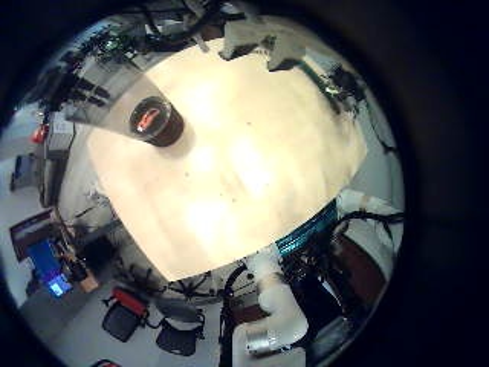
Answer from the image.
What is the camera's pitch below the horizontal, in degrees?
77°
